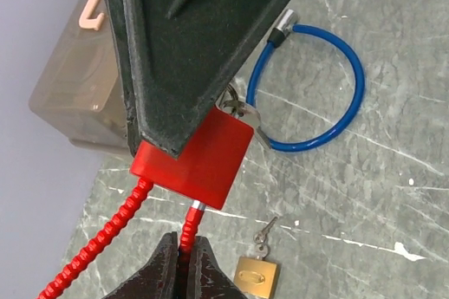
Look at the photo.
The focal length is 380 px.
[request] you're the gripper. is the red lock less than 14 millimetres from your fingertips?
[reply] No.
